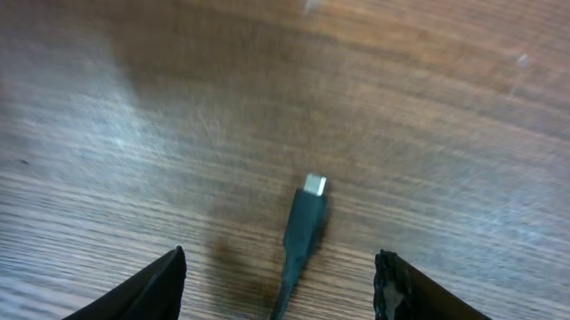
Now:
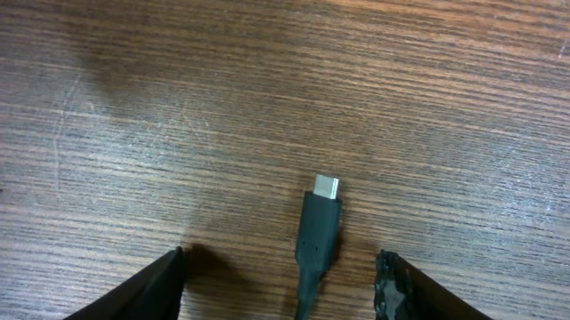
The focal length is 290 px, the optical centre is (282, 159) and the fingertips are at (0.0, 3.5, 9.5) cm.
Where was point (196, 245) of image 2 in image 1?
[196, 228]
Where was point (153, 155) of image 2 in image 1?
[168, 145]
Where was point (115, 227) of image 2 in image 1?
[125, 205]
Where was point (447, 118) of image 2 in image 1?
[419, 138]
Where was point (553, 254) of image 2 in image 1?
[498, 259]
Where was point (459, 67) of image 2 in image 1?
[431, 97]
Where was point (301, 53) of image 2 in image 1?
[303, 73]
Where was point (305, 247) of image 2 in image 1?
[292, 236]
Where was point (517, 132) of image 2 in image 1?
[474, 155]
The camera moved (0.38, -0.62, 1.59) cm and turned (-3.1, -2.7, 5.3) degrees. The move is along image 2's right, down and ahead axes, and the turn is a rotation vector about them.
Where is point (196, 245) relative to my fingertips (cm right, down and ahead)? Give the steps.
Match in image 1: (196, 228)
Lens distortion: small
With the camera's turn undone = (196, 228) rotated by (3.1, 2.7, -5.3) degrees = (217, 218)
Disparity in y = 218 − 245 = -27 px
Pixels from centre = 218 − 159 = 59 px
Depth = (focal length × move down − pixels from centre × move ahead) / disparity = (290 × (-0.62) − 59 × 1.59) / (-27) = (-179.8 − 93.81) / (-27) = -273.61 / (-27) = 10.1 cm
Right of the camera = (x − centre x) × depth / focal length = (196 − 282) × 10.1 / 290 = -3.0 cm
Down from the camera = (y − centre y) × depth / focal length = (245 − 159) × 10.1 / 290 = 3.0 cm
From the fingertips = (right, down, depth) − fingertips = (-3.0, 3.0, 10.1) − (0.0, 3.5, 9.5) = (-3.0, -0.5, 0.6) cm
Would closing now pinch that exact spot? maybe
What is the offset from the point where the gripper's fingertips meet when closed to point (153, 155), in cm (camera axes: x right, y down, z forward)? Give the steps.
Match in image 1: (168, 145)
Lens distortion: small
With the camera's turn undone = (168, 145) rotated by (3.1, 2.7, -5.3) degrees = (182, 139)
Disparity in x = 182 − 153 = 29 px
Pixels from centre = 182 − 282 = -100 px
Depth = (focal length × move right − pixels from centre × move ahead) / disparity = (290 × 0.38 − (-100) × 1.59) / 29 = (110.2 − (-159)) / 29 = 269.2 / 29 = 9.3 cm
Right of the camera = (x − centre x) × depth / focal length = (153 − 282) × 9.3 / 290 = -4.1 cm
Down from the camera = (y − centre y) × depth / focal length = (155 − 159) × 9.3 / 290 = -0.1 cm
From the fingertips = (right, down, depth) − fingertips = (-4.1, -0.1, 9.3) − (0.0, 3.5, 9.5) = (-4.1, -3.6, -0.2) cm
Would closing now pinch that exact spot? no
